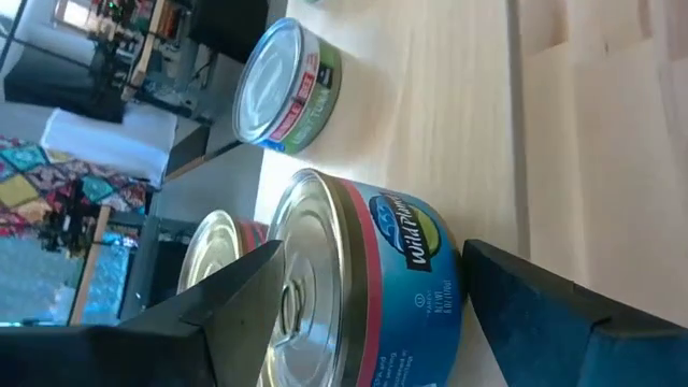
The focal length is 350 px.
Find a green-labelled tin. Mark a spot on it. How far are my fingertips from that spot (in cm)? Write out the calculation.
Where the fingertips would meet: pixel (378, 257), depth ≈ 11.0 cm
Green-labelled tin: pixel (287, 91), depth ≈ 20.5 cm
Ahead = object depth - fingertip depth = 20.5 - 11.0 = 9.5 cm
Right of the fingertips ≈ -4.5 cm
Down from the fingertips ≈ -8.1 cm
Straight-line distance = sqrt(ahead^2 + right^2 + down^2) = sqrt(9.5^2 + (-4.5)^2 + (-8.1)^2) = 13.3 cm
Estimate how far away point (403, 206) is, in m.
0.124
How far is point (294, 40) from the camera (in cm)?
21.4
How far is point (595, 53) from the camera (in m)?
0.248
